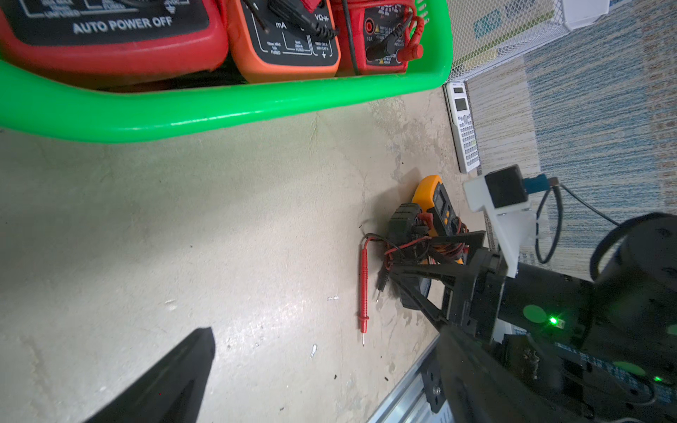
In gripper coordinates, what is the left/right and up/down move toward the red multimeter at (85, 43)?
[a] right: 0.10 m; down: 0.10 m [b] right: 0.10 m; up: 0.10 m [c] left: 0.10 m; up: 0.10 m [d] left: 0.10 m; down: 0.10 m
c
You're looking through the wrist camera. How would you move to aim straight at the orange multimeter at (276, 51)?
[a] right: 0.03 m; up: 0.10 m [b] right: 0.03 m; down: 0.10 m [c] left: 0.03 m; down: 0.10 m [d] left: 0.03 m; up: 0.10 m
d
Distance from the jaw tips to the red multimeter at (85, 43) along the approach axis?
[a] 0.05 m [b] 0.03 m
a
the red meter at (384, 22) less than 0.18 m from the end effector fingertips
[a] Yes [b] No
b
